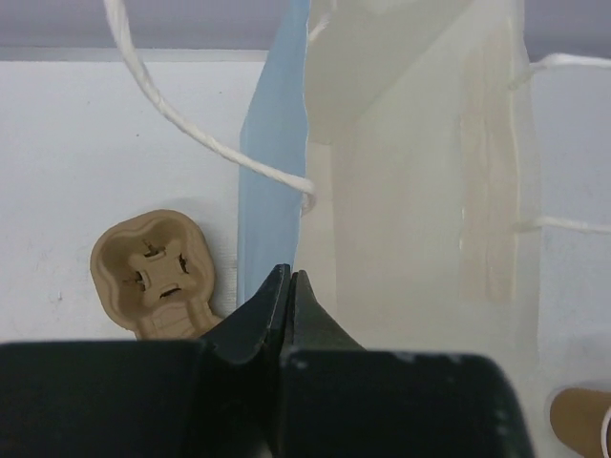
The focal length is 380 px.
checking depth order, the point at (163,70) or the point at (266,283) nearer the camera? The point at (266,283) is closer.
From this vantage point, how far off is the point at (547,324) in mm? Approximately 449 mm.
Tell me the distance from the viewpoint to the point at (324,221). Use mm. About 387 mm from the camera.
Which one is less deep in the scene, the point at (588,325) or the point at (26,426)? The point at (26,426) is the nearer one.
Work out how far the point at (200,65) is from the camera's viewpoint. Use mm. Looks like 466 mm.
